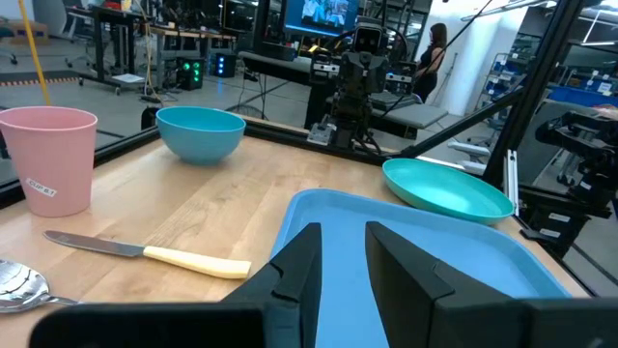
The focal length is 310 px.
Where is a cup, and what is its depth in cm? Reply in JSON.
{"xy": [48, 131], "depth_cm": 30.3}
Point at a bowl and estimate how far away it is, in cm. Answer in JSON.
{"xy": [203, 130], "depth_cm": 49.9}
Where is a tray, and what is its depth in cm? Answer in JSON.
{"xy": [475, 247], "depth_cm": 48.3}
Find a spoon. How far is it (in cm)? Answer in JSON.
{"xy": [24, 288], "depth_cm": 23.8}
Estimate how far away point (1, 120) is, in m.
0.297
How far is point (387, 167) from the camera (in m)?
0.688
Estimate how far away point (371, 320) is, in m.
0.299
